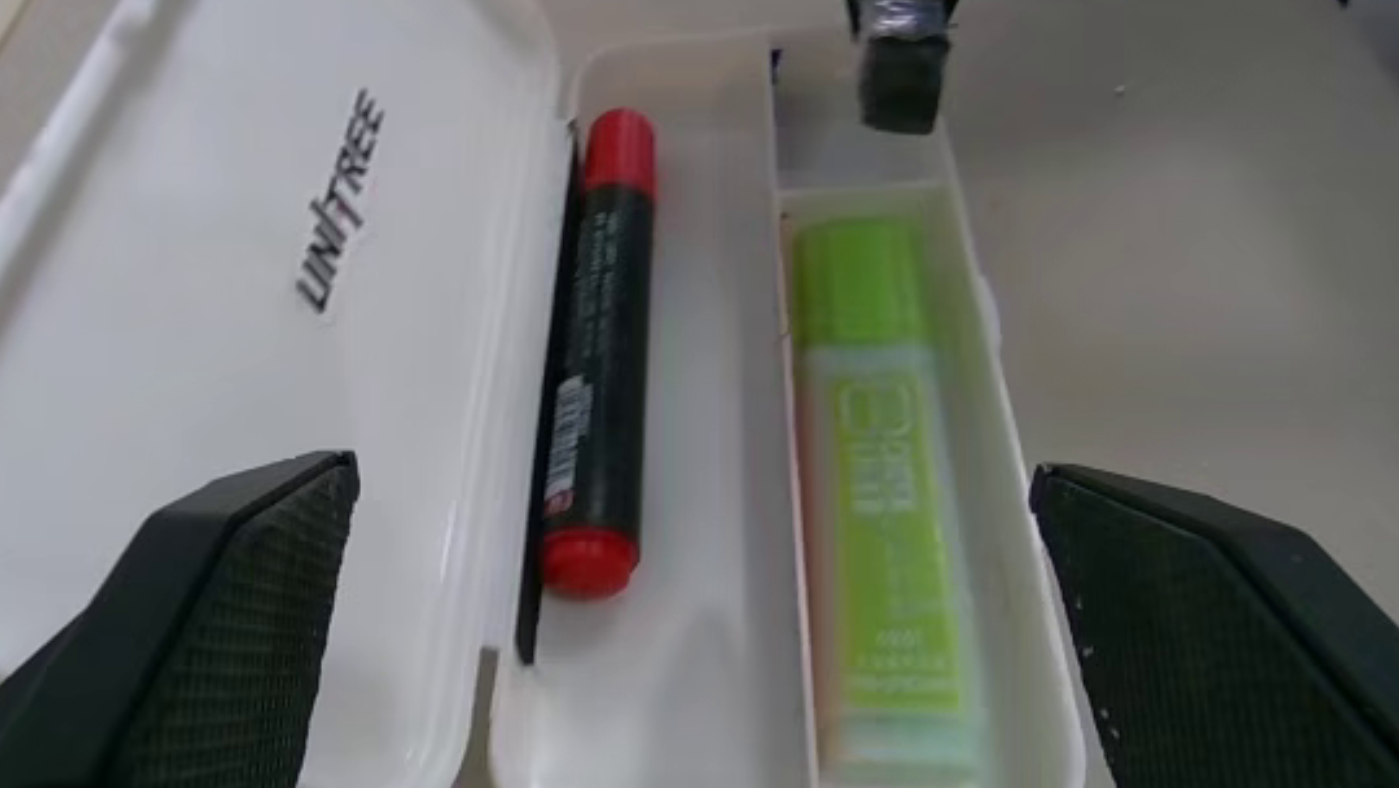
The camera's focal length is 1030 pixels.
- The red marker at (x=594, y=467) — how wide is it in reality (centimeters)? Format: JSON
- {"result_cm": 1.7}
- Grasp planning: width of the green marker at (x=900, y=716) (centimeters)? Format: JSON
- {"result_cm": 2.6}
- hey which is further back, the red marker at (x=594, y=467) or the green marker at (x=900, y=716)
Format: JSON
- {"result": "red marker"}
